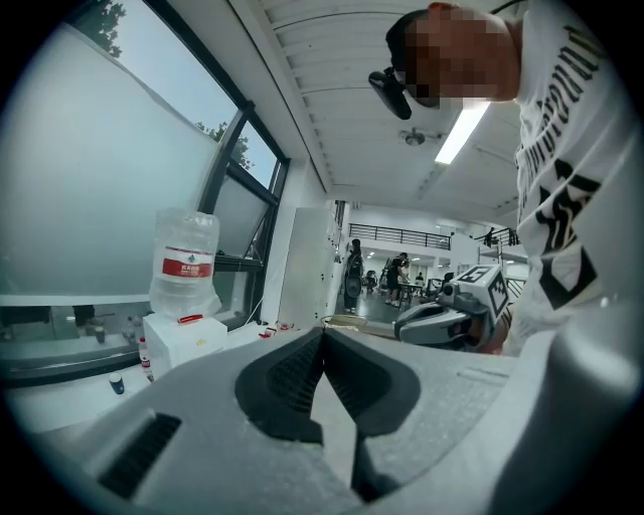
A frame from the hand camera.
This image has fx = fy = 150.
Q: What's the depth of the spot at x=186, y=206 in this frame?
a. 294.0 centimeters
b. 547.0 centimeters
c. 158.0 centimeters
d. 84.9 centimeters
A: d
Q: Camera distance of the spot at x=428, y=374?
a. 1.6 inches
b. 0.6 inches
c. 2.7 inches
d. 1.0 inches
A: a
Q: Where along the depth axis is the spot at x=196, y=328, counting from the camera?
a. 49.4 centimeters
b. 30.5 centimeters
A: a
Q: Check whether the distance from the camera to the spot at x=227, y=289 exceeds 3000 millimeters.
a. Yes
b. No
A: b
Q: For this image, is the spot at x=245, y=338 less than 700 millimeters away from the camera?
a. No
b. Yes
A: a
